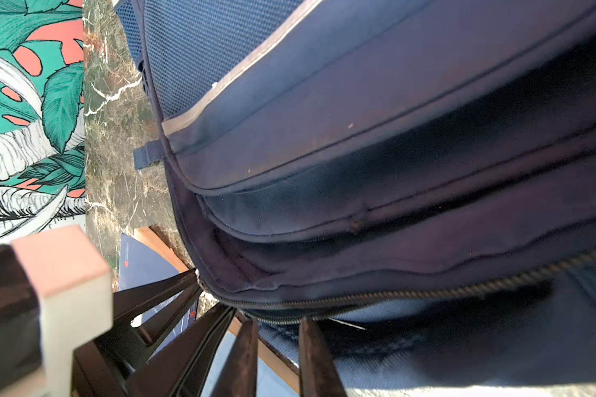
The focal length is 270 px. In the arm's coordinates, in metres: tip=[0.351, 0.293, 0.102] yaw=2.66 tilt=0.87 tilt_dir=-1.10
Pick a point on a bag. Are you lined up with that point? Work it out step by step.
Bag: pixel (406, 91)
Where the gripper would land, going straight down: (310, 309)
Offset right in the picture ≈ 0.037 m
Offset up in the picture ≈ 0.076 m
Picture right, in the arm's axes = (cos(yaw), sin(yaw)) = (cos(2.66), sin(2.66)) = (-0.886, 0.463)
Picture up, in the arm's axes = (-sin(yaw), cos(yaw)) = (-0.463, -0.886)
Move = offset right × picture right + offset up × picture up = 0.037 × (-0.886, 0.463) + 0.076 × (-0.463, -0.886) = (-0.068, -0.050) m
Goal = tip + move = (0.351, 0.293) + (-0.068, -0.050) = (0.283, 0.243) m
Distance to move = √((-0.068)² + (-0.050)²) = 0.084 m
Lined up (within 0.02 m)? 0.084 ≥ 0.02, so no
